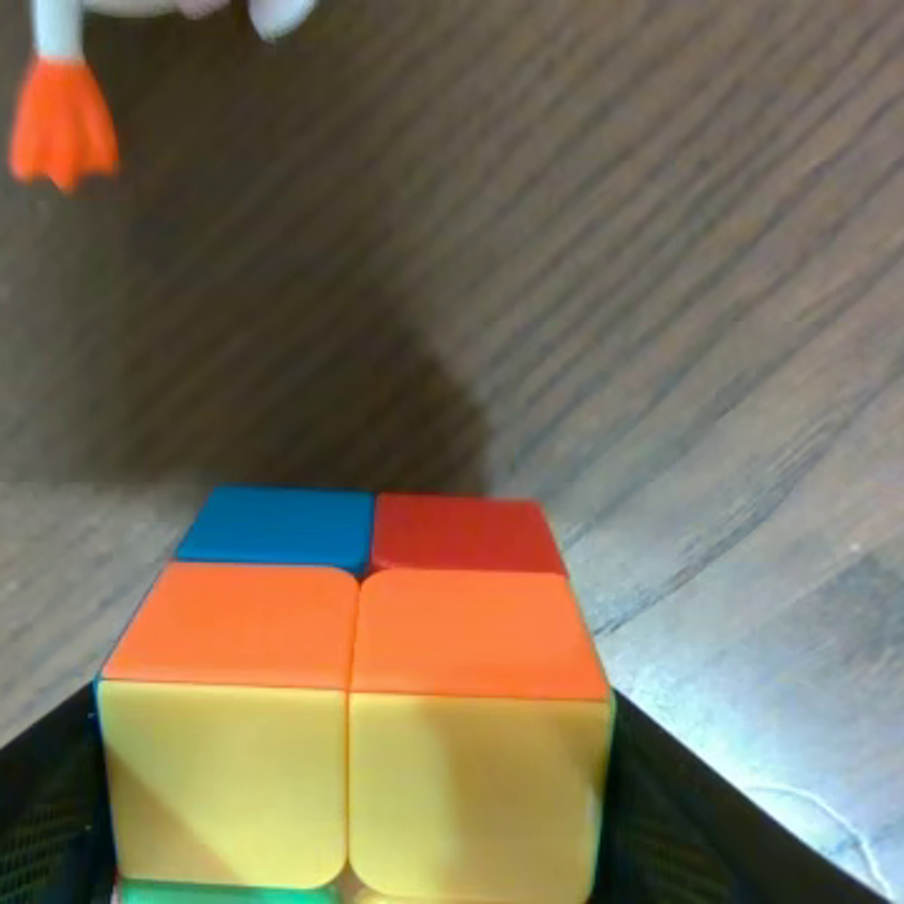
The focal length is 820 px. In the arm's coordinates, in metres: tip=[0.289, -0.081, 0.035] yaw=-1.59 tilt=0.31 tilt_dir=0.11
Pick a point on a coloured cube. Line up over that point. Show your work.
Coloured cube: at (440, 531)
Where the gripper would land: (345, 747)
Error right in the picture ≈ 0.012 m
Error up in the picture ≈ 0.021 m
Picture right, in the arm's axes = (cos(yaw), sin(yaw)) = (cos(-1.59), sin(-1.59)) = (-0.019, -1.000)
Picture up, in the arm's axes = (-sin(yaw), cos(yaw)) = (1.000, -0.019)
Move = error right × picture right + error up × picture up = 0.012 × (-0.019, -1.000) + 0.021 × (1.000, -0.019) = (0.021, -0.012) m
New position = tip + move = (0.289, -0.081) + (0.021, -0.012) = (0.310, -0.093) m
Length of the move = √(0.021² + (-0.012)²) = 0.024 m
Lined up before the move (within 0.02 m)? 0.024 ≥ 0.02, so no
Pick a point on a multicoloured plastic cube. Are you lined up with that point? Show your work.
Multicoloured plastic cube: at (357, 689)
Where the gripper would land: (345, 747)
Error right in the picture ≈ 0.002 m
Error up in the picture ≈ 0.014 m
Picture right, in the arm's axes = (cos(yaw), sin(yaw)) = (cos(-1.59), sin(-1.59)) = (-0.019, -1.000)
Picture up, in the arm's axes = (-sin(yaw), cos(yaw)) = (1.000, -0.019)
Move = error right × picture right + error up × picture up = 0.002 × (-0.019, -1.000) + 0.014 × (1.000, -0.019) = (0.014, -0.002) m
New position = tip + move = (0.289, -0.081) + (0.014, -0.002) = (0.303, -0.083) m
Length of the move = √(0.014² + (-0.002)²) = 0.014 m
Lined up (within 0.02 m)? 0.014 < 0.02, so yes
